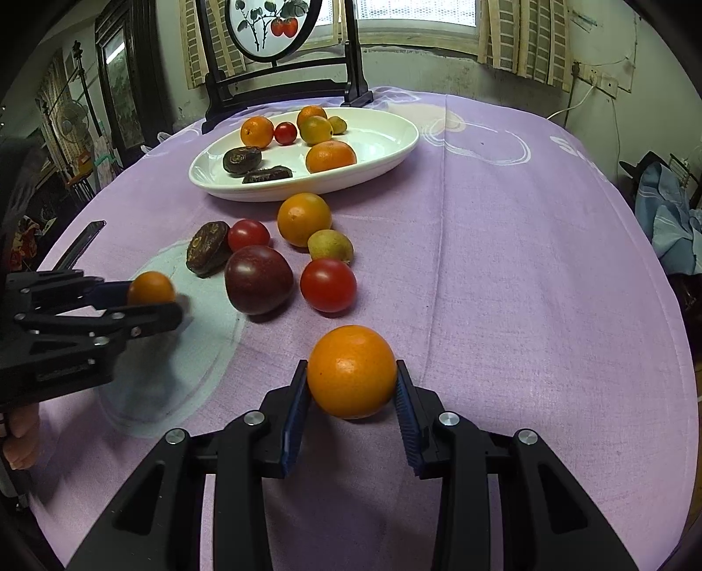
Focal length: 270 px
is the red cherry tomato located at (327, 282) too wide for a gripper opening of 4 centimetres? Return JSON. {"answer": false}
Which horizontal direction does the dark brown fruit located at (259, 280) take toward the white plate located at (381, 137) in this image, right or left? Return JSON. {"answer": "right"}
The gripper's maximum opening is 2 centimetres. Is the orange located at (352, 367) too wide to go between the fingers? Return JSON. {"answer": true}
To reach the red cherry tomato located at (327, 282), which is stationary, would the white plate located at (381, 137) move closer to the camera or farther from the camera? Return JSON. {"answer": "closer"}
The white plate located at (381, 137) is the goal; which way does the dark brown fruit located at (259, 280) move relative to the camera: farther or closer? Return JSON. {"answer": "farther"}
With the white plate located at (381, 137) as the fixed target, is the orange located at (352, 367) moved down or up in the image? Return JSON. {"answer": "up"}
